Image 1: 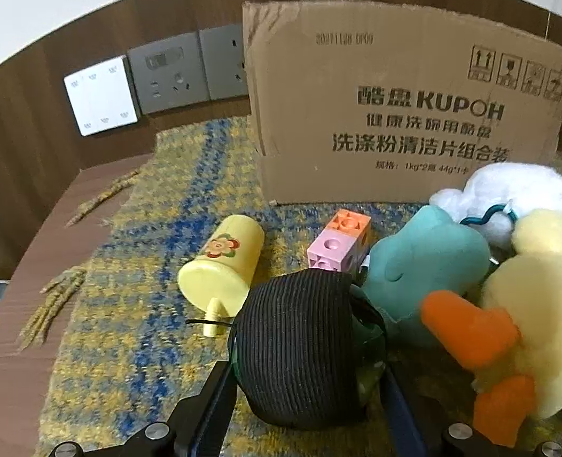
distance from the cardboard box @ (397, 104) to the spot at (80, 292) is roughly 27 cm
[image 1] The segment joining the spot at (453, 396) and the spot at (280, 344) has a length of 10 cm.
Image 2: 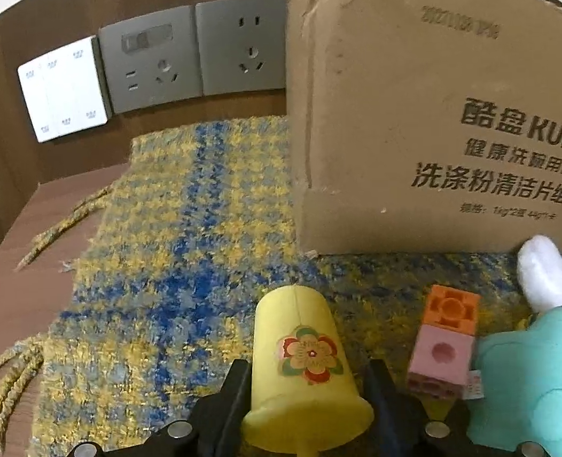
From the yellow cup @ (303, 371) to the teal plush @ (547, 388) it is 8 cm.
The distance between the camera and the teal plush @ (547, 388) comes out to 7 cm.
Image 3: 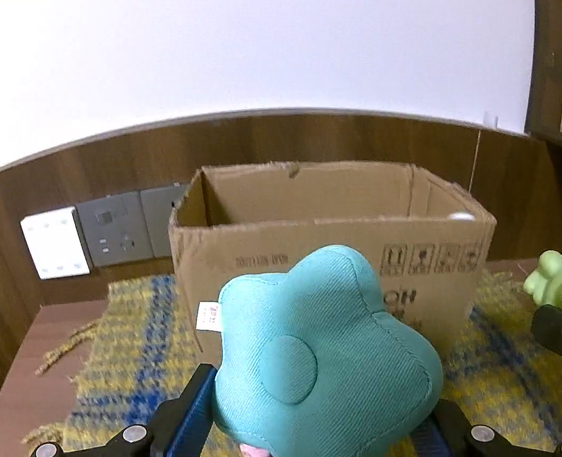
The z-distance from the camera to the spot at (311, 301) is 9 cm.
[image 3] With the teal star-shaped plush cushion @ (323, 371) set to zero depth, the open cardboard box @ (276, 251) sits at 12 cm.
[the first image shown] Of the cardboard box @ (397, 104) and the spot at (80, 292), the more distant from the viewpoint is the spot at (80, 292).
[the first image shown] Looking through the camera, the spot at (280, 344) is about 9 cm away.
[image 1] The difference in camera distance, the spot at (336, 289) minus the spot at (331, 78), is -8 cm.
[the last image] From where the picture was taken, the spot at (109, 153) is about 32 cm away.
